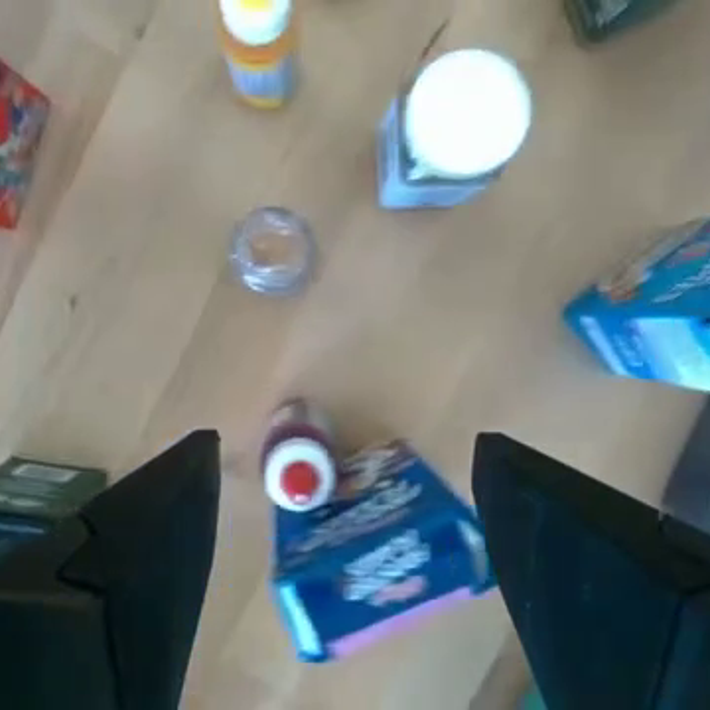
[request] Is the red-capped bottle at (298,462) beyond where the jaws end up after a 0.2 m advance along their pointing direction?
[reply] no
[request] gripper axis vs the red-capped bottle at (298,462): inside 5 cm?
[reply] no
